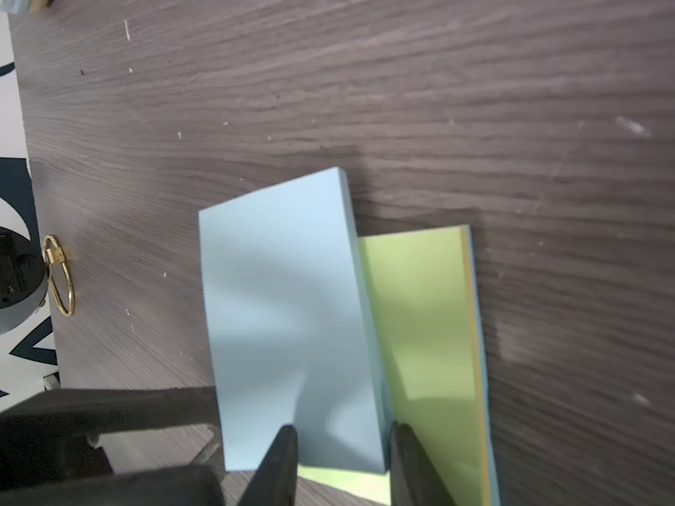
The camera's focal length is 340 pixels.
Question: The blue page near (299,371) is to the right of the end effector, true? (Y/N)
Answer: N

Question: Report the distance the blue page near (299,371) lies ahead of the fingertips along the gripper's heading.
Answer: 7 mm

Question: by how far is the blue page near (299,371) above or below the gripper axis in the wrist cam image
Answer: 17 mm up

